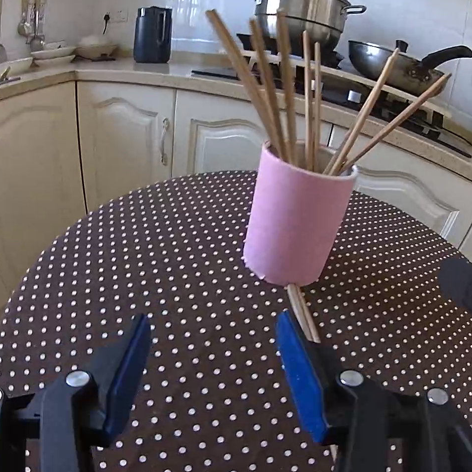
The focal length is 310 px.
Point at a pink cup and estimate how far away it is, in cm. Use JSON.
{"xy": [299, 208], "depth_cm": 22.3}
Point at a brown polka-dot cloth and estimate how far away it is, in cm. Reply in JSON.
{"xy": [213, 466], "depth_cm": 14.3}
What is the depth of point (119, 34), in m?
1.289
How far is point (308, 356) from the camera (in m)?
0.088
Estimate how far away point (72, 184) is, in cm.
104.7
